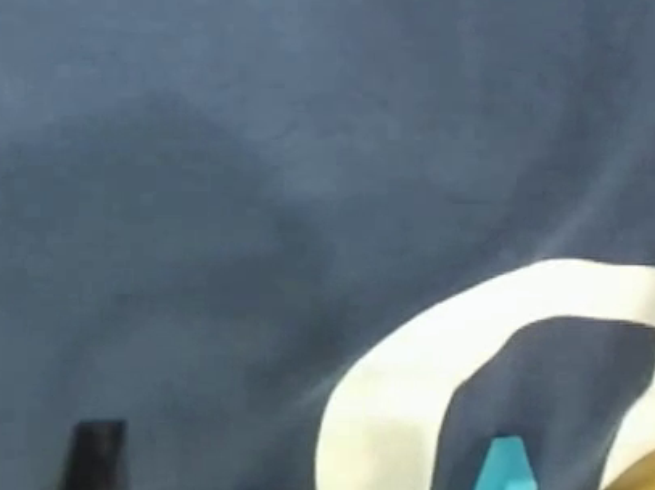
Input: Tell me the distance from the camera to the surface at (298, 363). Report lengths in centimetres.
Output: 29.7 centimeters
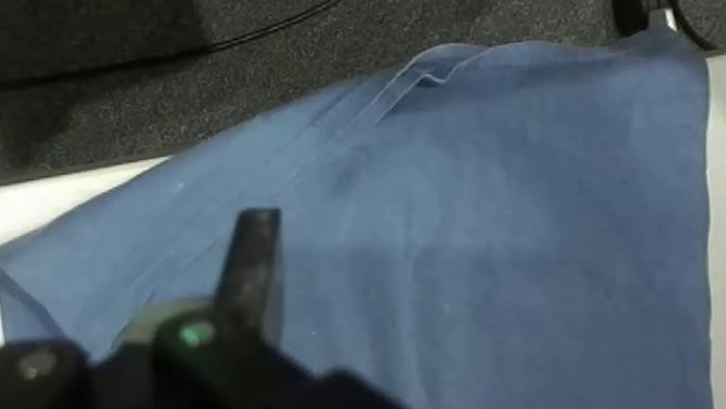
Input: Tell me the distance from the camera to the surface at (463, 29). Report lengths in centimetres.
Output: 137.4 centimeters
